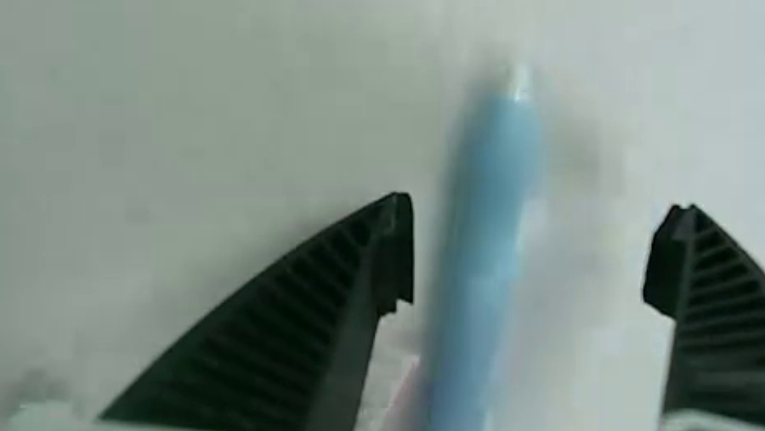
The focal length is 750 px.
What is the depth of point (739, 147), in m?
0.15
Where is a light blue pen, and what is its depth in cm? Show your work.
Pixel: (482, 250)
Opposite edges: (442, 286), (510, 297)
Span in the image = sqrt((510 - 442)**2 + (297 - 286)**2) = 69 px
Real span ~ 1.4 cm
Depth = focal length * real span / span in the image = 750 * 1.4 / 69 = 15.2 cm
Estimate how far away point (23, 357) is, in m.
0.15
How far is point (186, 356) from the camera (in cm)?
9.2
